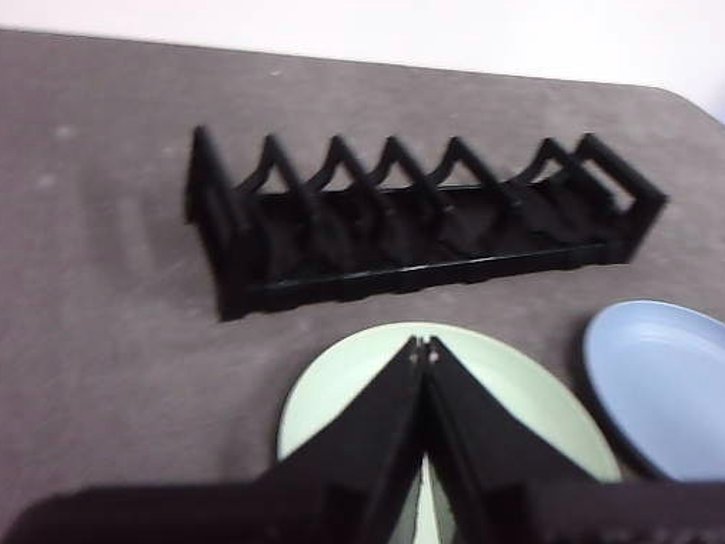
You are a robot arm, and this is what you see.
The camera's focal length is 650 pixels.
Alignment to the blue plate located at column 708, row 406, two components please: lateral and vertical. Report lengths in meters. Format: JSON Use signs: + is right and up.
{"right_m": 0.219, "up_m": -0.232}
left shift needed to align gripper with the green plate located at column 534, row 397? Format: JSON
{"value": false}
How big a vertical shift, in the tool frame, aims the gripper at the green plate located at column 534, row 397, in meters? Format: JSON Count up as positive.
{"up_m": -0.188}
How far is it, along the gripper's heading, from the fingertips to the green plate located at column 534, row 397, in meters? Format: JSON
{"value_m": 0.254}
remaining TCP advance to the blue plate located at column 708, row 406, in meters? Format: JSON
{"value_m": 0.307}
